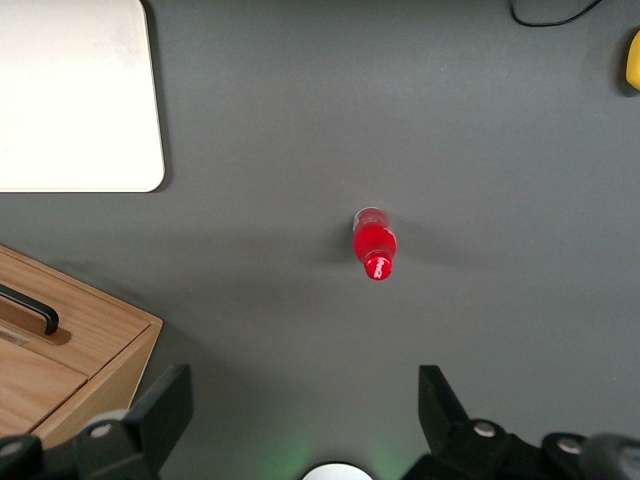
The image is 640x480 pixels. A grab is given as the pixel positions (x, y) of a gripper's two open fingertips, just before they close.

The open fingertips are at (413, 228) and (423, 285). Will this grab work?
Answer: No

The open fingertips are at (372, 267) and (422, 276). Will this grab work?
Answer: No

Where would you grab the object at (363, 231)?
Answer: [[352, 258], [398, 248]]

